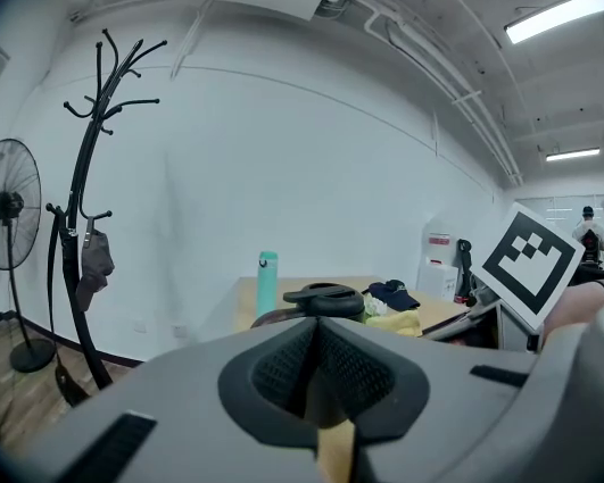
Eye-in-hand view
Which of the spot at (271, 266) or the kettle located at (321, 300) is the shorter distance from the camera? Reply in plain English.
Should be the kettle located at (321, 300).
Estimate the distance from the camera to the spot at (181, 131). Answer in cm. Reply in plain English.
Roughly 85.1 cm.
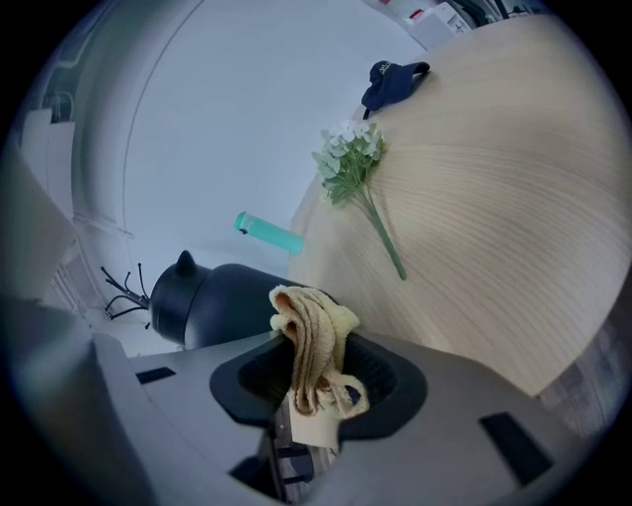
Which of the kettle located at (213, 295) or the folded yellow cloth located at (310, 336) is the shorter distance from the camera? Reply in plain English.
Should be the folded yellow cloth.
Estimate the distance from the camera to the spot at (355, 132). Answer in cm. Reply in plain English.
Roughly 20.6 cm.
